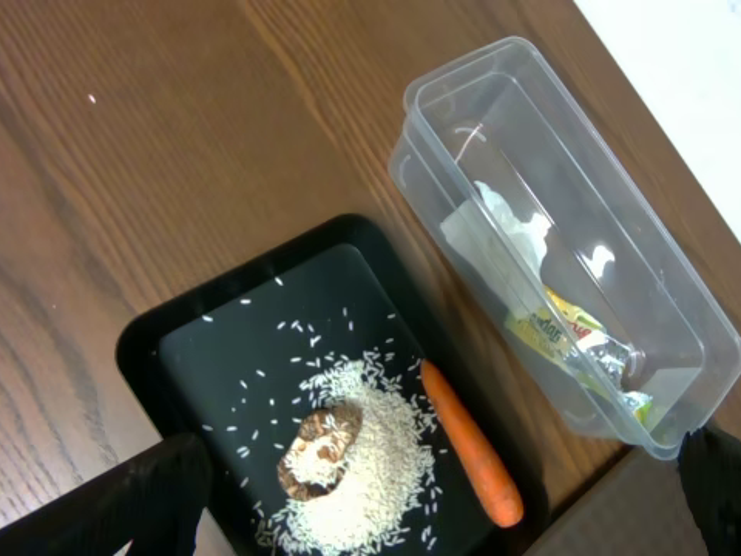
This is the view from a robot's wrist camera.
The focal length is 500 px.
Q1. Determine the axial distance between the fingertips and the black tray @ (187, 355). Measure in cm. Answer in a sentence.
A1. Only counting the approach direction, the black tray @ (187, 355) is forward of the fingertip plane by 21.1 centimeters.

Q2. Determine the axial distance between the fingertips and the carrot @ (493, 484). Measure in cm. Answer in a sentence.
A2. Only counting the approach direction, the carrot @ (493, 484) is forward of the fingertip plane by 19.3 centimeters.

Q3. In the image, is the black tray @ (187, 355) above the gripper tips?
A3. Yes.

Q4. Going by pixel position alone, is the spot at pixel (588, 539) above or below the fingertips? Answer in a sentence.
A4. The spot at pixel (588, 539) appears below the fingertips in the 2D image.

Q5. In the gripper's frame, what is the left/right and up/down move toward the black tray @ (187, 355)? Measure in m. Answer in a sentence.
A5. The sideways and vertical offset from the gripper's axis to the black tray @ (187, 355) is 0.176 meters left and 0.125 meters down.

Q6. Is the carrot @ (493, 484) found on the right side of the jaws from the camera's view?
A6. Yes

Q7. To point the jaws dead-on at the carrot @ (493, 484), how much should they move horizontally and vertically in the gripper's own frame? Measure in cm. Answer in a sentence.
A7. The alignment correction needed for the carrot @ (493, 484) in the end effector's frame is 3.4 centimeters right and 22.5 centimeters down.

